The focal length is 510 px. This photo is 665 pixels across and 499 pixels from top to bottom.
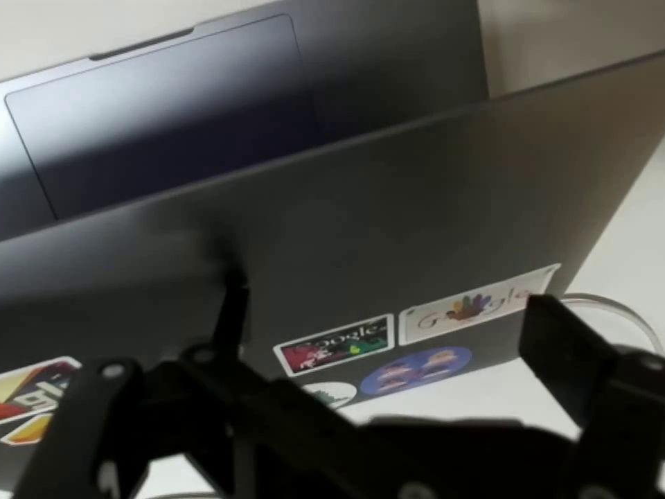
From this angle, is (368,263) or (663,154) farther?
(663,154)

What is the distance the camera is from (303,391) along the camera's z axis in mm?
96

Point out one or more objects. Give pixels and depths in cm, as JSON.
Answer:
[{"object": "lid", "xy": [347, 207], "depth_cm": 13.8}]

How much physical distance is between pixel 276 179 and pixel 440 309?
104mm

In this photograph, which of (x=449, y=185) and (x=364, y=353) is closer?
(x=449, y=185)

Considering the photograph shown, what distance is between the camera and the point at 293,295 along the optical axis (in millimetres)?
165

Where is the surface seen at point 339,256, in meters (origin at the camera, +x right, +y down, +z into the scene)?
(0.002, 0.002, 0.154)

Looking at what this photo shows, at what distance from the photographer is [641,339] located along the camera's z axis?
1.057 ft

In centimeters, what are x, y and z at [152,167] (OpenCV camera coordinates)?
(-8.8, -4.0, 24.3)

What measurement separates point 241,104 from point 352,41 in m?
0.060

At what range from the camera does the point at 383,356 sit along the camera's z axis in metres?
0.223

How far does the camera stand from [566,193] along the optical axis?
0.158 m

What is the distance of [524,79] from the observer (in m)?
0.260

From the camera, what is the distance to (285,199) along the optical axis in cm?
12.9

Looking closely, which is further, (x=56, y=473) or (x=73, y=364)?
(x=73, y=364)

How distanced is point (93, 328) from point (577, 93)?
0.478ft

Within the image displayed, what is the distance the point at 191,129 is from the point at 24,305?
13.1cm

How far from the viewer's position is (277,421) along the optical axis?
0.086 meters
